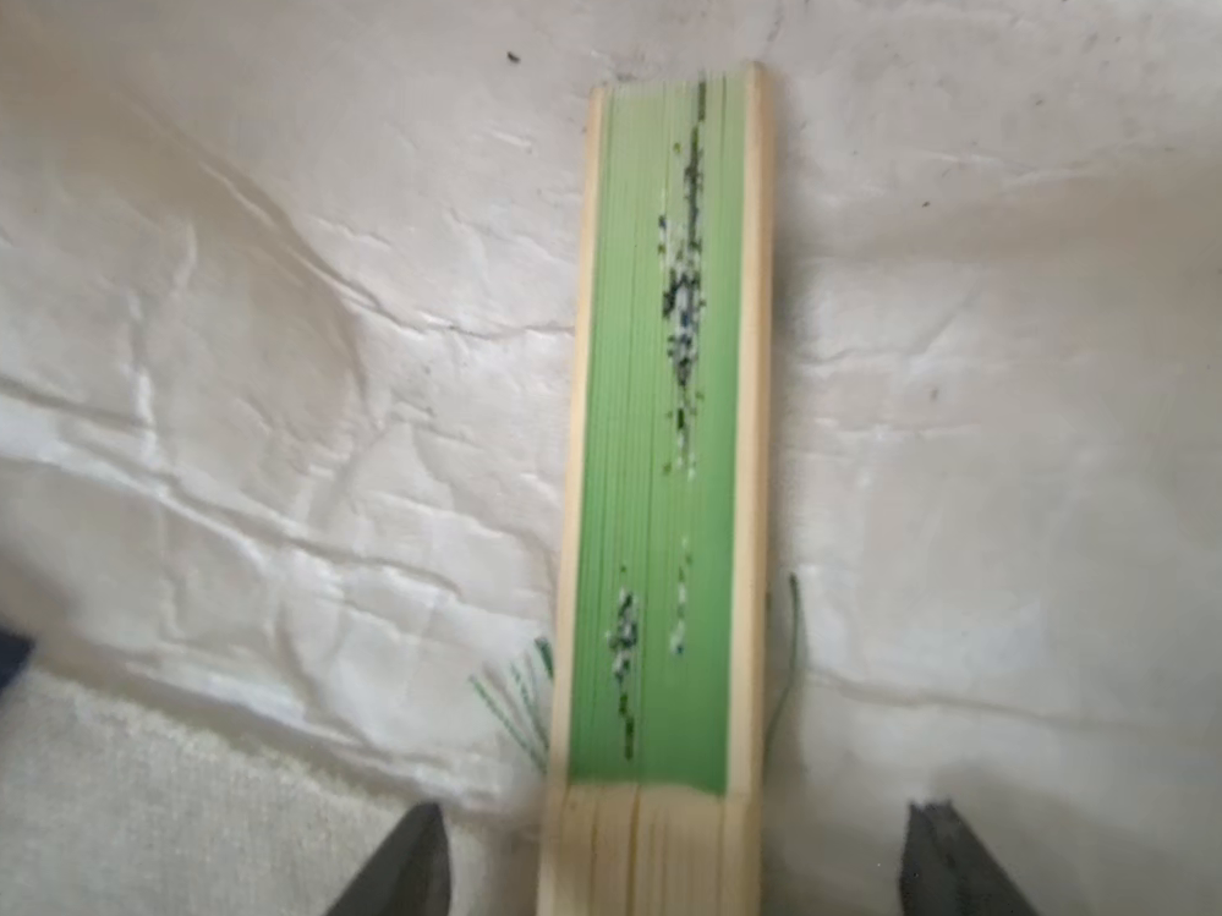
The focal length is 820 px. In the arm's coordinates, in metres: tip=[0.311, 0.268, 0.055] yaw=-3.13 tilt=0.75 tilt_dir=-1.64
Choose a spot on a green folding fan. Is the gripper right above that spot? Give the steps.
Green folding fan: at (670, 476)
Where the gripper would land: (699, 822)
Error right in the image ≈ -0.006 m
Error up in the image ≈ 0.042 m
Image right, in the arm's axes = (cos(yaw), sin(yaw)) = (cos(-3.13), sin(-3.13)) = (-1.000, -0.012)
Image up, in the arm's axes = (-sin(yaw), cos(yaw)) = (0.012, -1.000)
Move = error right × image right + error up × image up = -0.006 × (-1.000, -0.012) + 0.042 × (0.012, -1.000) = (0.007, -0.042) m
New position = tip + move = (0.311, 0.268) + (0.007, -0.042) = (0.318, 0.226) m
Distance to move = √(0.007² + (-0.042)²) = 0.043 m
Lined up (within 0.02 m)? 0.043 ≥ 0.02, so no
